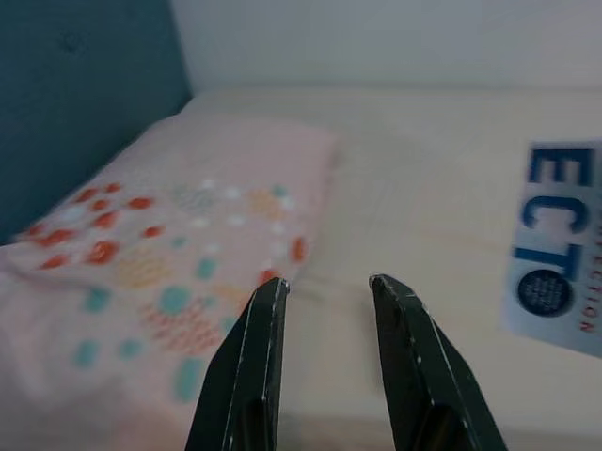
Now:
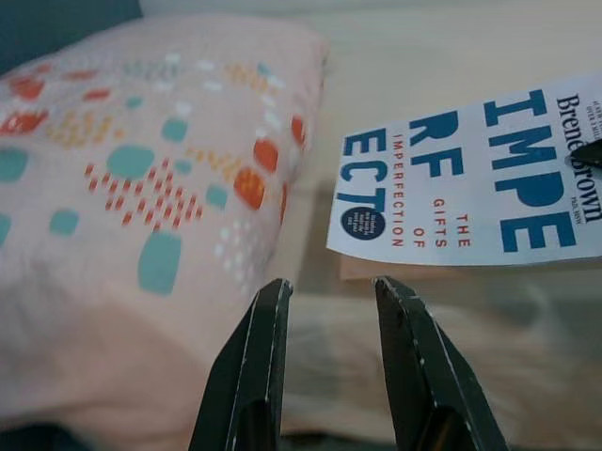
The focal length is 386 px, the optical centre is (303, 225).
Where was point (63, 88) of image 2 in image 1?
[129, 219]
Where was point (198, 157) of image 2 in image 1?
[220, 292]
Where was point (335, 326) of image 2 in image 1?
[308, 417]
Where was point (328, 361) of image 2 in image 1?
[301, 440]
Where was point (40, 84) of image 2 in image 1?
[113, 213]
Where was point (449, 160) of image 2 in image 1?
hidden
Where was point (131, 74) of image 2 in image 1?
[177, 205]
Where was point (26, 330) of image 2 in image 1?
[100, 420]
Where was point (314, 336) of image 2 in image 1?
[292, 422]
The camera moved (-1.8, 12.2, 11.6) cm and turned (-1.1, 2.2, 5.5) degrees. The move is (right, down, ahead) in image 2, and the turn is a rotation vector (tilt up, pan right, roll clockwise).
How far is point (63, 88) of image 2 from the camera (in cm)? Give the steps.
Match in image 1: (129, 219)
Lens distortion: small
Without the rotation = (129, 219) rotated by (1.1, -2.2, -5.5) degrees = (111, 229)
Shift in y = 229 - 88 = 141 px
Pixels from centre = 229 - 225 = 4 px
Depth = (focal length × move down - pixels from centre × move ahead) / shift = (386 × 12.2 - 4 × 11.6) / 141 = (4709.2 - 46.4) / 141 = 4662.8 / 141 = 33.1 cm
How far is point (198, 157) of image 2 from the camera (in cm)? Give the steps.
Match in image 1: (220, 292)
Lens distortion: small
Without the rotation = (220, 292) rotated by (1.1, -2.2, -5.5) degrees = (211, 293)
Shift in y = 293 - 157 = 136 px
Pixels from centre = 293 - 225 = 68 px
Depth = (focal length × move down - pixels from centre × move ahead) / shift = (386 × 12.2 - 68 × 11.6) / 136 = (4709.2 - 788.8) / 136 = 3920.4 / 136 = 28.8 cm
